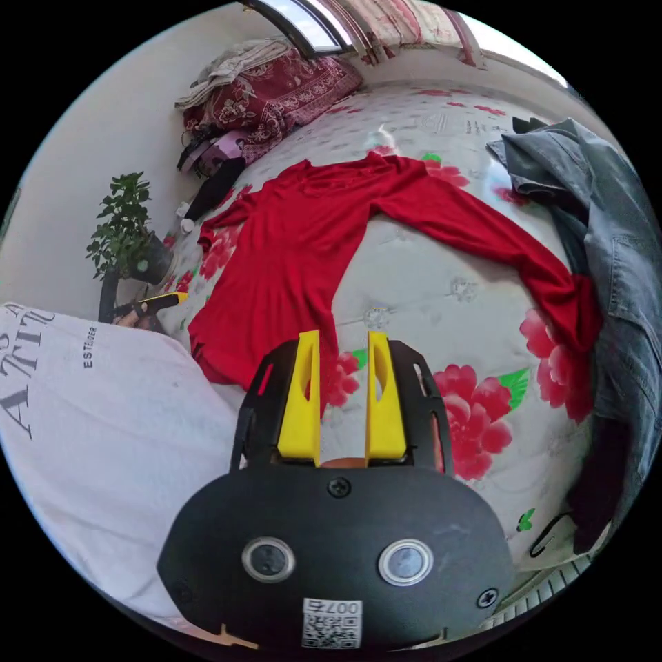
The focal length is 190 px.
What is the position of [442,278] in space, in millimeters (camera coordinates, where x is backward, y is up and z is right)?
(-224, 78, 149)

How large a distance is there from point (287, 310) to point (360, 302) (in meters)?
0.12

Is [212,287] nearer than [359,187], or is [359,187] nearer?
[359,187]

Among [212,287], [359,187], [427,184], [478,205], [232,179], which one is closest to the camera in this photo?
[478,205]

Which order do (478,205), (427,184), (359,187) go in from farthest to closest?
(359,187)
(427,184)
(478,205)

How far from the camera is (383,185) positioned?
0.964 ft

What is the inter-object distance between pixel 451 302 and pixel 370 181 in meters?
0.30

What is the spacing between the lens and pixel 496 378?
170 millimetres

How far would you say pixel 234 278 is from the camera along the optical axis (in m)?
0.39

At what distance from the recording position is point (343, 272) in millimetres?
286

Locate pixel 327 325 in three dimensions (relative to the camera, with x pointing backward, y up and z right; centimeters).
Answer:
(-27.1, 1.7, -0.4)

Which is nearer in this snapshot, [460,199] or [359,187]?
[460,199]

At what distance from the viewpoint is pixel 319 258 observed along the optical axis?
1.013 feet

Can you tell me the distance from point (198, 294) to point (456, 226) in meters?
0.60

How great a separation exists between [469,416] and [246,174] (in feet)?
3.51

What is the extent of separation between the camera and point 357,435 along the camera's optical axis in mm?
217

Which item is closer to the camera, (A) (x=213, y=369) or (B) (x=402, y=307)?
(B) (x=402, y=307)

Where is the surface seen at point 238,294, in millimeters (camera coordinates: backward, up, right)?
(-366, 90, -189)

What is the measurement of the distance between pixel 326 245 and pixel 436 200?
8.35 inches

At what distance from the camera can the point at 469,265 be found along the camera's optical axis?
212 mm

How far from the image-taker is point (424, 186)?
269mm

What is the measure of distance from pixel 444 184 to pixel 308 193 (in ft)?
0.98

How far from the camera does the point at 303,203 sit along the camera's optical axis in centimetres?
37.5
